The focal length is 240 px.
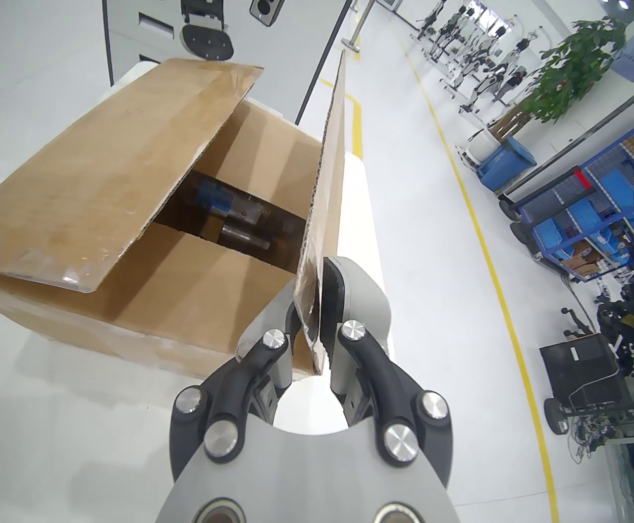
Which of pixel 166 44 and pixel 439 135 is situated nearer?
pixel 166 44

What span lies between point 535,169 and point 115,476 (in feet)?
11.248

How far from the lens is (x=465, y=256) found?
1.894 m

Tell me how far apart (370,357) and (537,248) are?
332.4 cm

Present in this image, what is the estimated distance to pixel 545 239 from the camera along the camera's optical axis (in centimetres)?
235.1

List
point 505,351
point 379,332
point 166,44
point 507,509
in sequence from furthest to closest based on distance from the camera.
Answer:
point 505,351, point 507,509, point 166,44, point 379,332

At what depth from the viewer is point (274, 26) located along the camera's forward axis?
662mm

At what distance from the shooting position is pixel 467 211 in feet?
7.404

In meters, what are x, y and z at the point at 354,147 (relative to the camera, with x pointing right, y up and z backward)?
(0.307, 0.896, -1.833)

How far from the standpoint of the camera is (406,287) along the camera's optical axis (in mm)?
1421

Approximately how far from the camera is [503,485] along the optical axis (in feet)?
3.803

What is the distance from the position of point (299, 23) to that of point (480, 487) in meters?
2.032

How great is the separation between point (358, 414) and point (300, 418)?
0.265 metres

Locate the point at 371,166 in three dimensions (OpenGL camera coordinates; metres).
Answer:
(0.435, 0.747, -1.826)

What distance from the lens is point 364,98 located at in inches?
91.16

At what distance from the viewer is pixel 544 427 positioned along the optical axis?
1.466 m

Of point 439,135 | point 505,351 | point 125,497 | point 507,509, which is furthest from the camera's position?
point 439,135

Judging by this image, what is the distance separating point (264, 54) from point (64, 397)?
94.8 centimetres

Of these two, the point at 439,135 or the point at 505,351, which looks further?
the point at 439,135

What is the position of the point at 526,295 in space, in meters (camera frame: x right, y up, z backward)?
(1.897, -0.275, -2.092)

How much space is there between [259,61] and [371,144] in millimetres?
1438

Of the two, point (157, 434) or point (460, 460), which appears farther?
point (460, 460)

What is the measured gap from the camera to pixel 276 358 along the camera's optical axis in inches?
3.27
